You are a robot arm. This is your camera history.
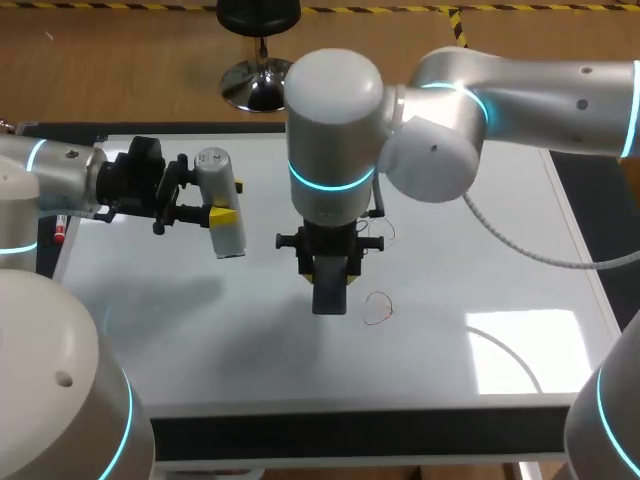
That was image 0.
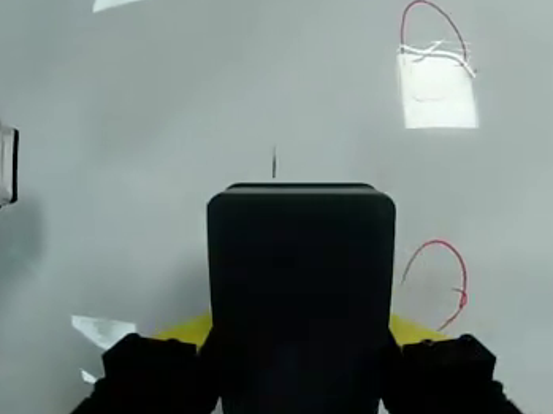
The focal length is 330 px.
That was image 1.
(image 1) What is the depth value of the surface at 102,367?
Roughly 7.2 inches
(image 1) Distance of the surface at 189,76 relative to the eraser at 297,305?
Roughly 6.3 inches
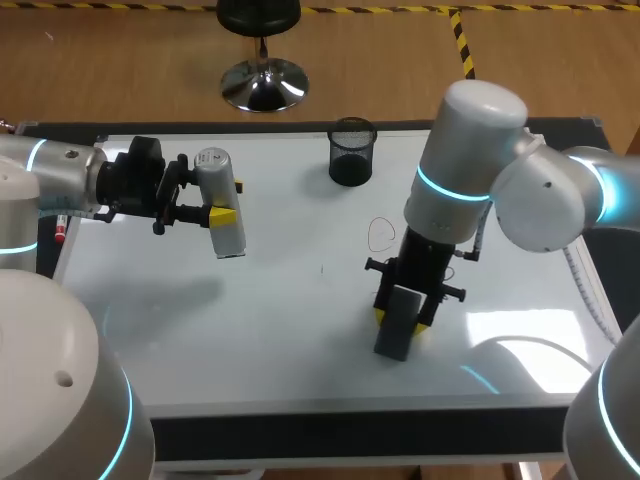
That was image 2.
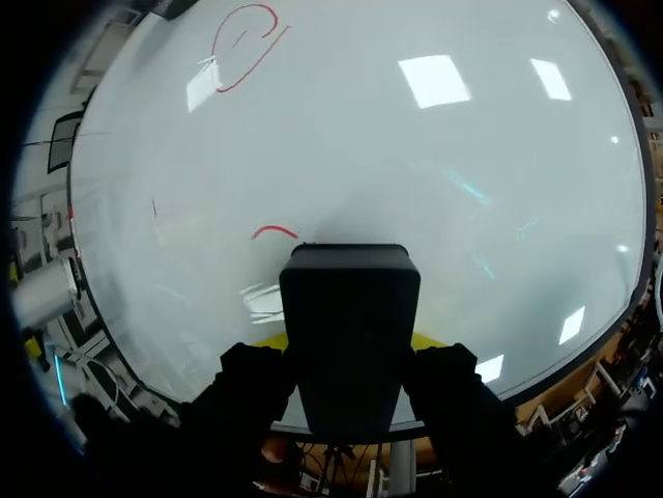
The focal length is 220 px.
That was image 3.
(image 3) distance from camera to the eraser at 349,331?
Roughly 3.0 inches
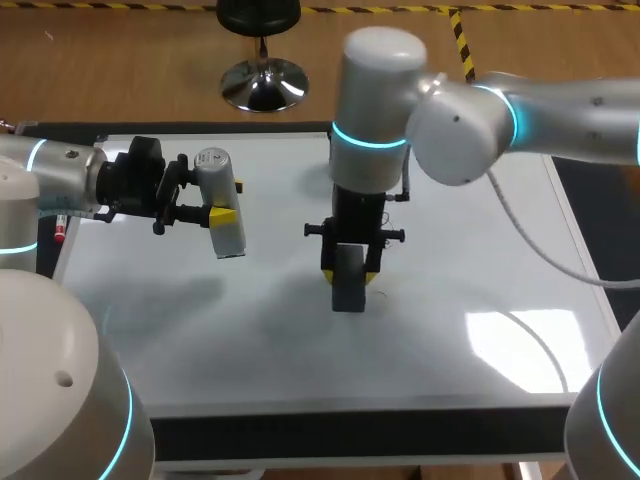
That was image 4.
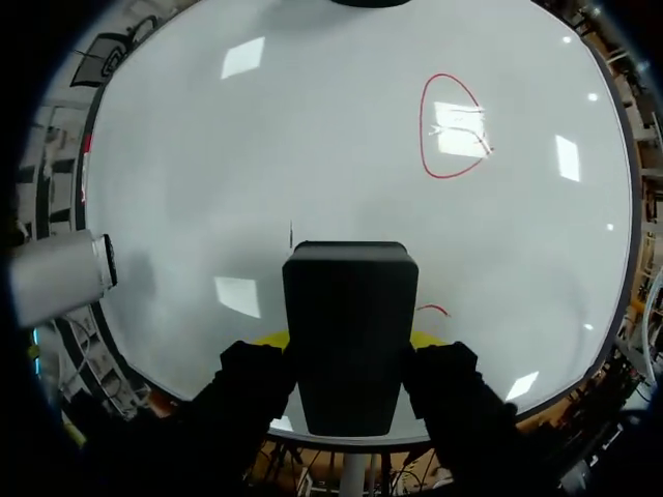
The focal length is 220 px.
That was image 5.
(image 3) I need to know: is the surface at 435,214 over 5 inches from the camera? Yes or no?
No
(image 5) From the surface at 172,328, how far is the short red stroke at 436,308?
Roughly 9.9 inches
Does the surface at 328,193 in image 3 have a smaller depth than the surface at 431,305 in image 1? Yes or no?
Yes
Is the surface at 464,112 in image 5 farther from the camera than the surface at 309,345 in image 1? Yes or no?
Yes
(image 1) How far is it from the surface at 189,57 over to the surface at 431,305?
Roughly 8.3 inches
